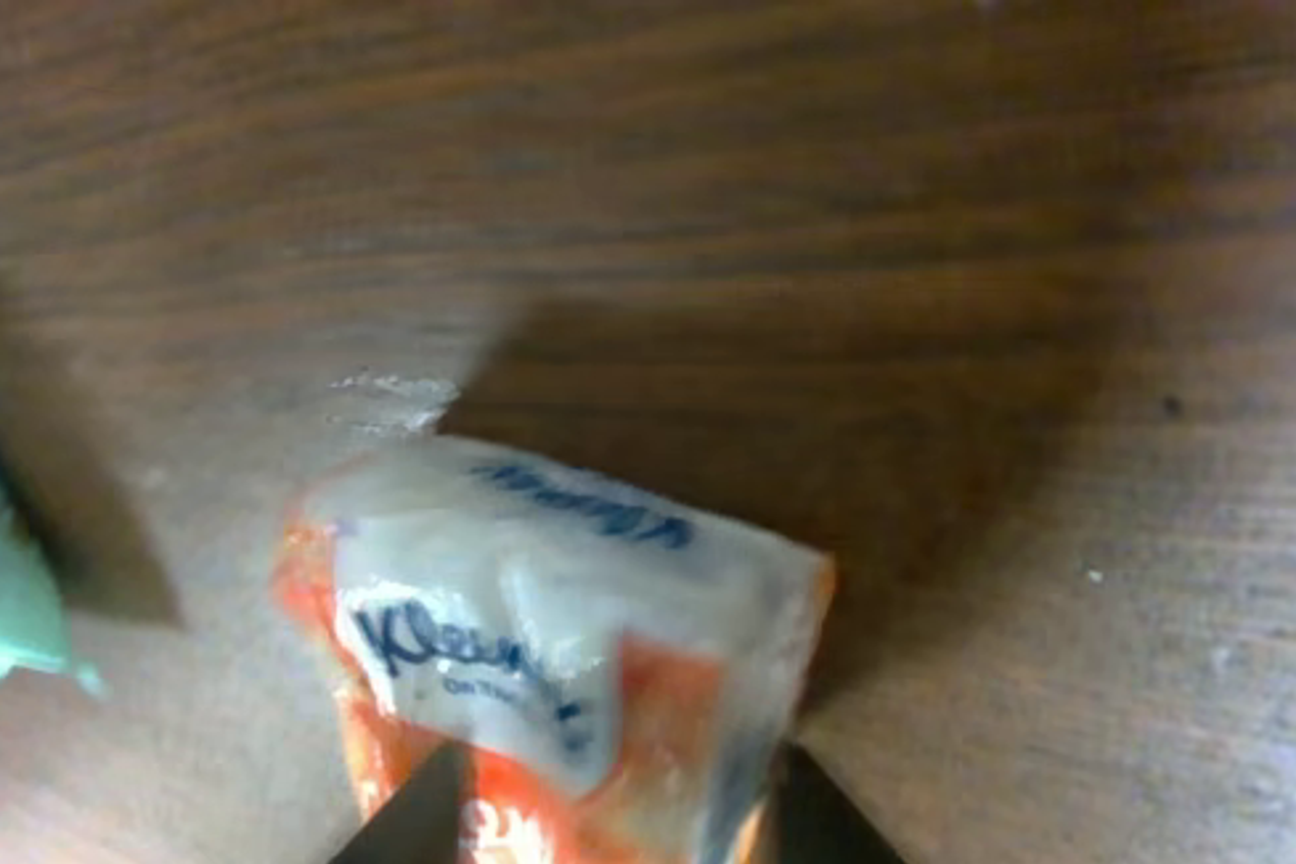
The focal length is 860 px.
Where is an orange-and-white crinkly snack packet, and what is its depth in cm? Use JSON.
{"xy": [565, 624], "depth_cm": 8.2}
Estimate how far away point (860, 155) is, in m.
0.069
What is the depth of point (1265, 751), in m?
0.076
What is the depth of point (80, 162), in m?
0.118
